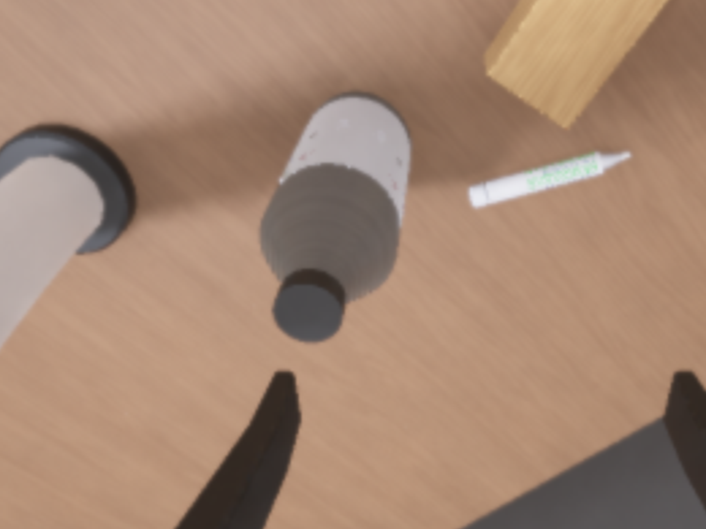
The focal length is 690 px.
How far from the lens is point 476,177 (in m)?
0.472

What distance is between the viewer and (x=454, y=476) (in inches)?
24.31

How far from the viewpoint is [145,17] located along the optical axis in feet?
1.480

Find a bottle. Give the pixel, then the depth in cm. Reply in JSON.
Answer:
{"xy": [338, 212], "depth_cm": 32.1}

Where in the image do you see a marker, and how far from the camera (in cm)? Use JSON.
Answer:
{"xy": [544, 177], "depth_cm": 45.2}

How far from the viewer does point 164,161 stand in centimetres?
49.7

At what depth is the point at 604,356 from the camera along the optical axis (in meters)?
0.532

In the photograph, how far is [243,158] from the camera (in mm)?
488

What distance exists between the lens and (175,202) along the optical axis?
0.511 meters
